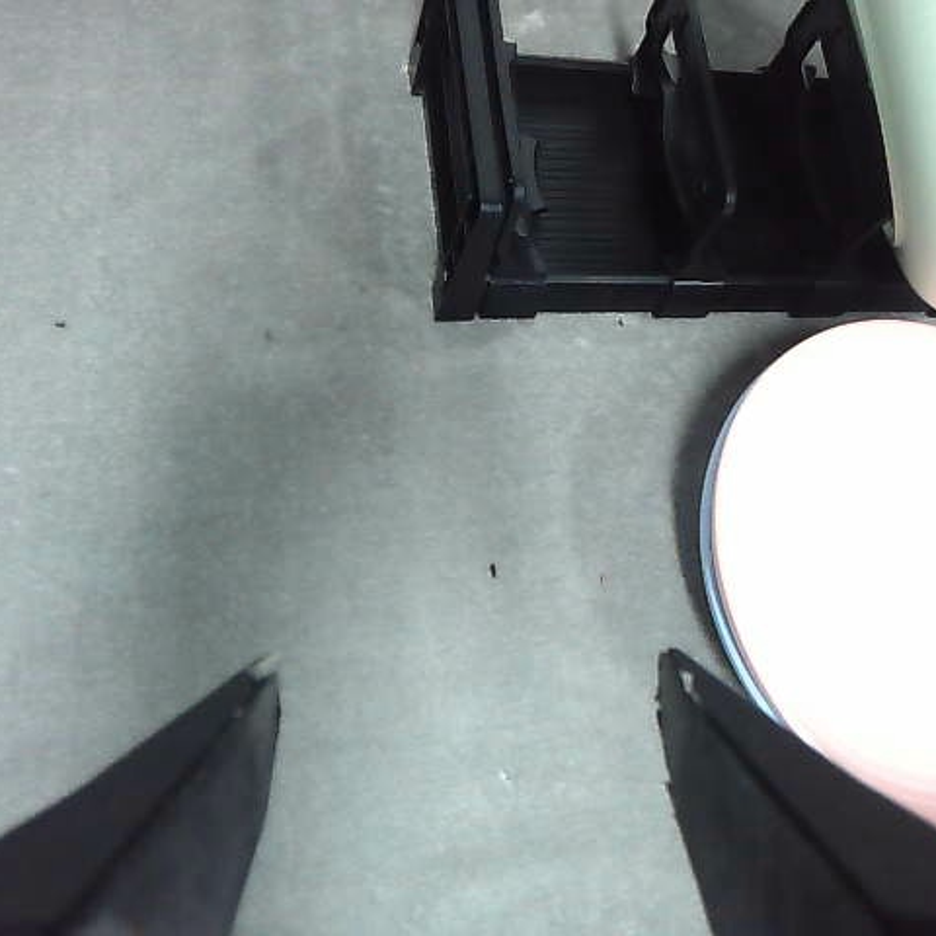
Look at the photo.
Operator question: is the pink plate at (x=896, y=478) to the gripper's left in this view? Answer yes or no.
no
How far is the pink plate at (x=896, y=478) beyond where the jaws currently end, along the gripper axis? No need to be exact.
approximately 244 mm
